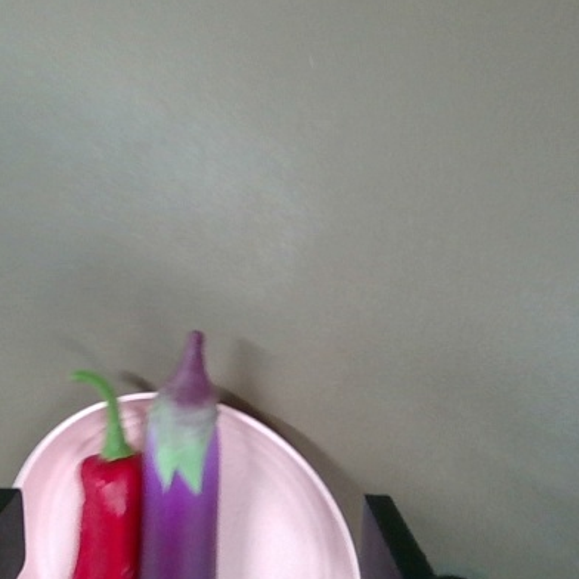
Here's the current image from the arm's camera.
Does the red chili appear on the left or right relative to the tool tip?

left

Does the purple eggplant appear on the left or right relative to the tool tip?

left

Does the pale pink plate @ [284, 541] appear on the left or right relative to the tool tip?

right

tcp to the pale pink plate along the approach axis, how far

about 0.136 m

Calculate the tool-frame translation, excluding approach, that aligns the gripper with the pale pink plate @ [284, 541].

0.040 m to the right; 0.074 m down

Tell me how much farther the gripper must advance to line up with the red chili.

about 0.123 m

